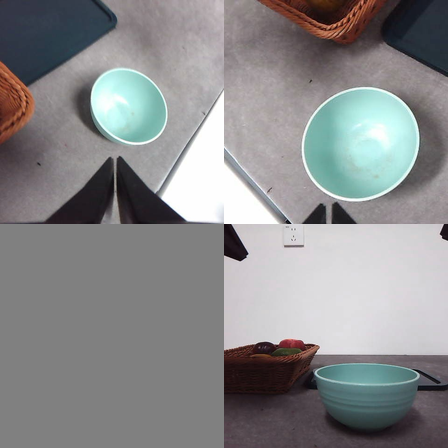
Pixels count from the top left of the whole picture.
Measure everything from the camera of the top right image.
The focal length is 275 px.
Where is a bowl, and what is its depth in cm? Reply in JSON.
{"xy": [360, 144], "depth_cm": 33.2}
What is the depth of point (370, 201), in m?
0.31
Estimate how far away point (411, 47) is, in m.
0.34
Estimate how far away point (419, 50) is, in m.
0.34
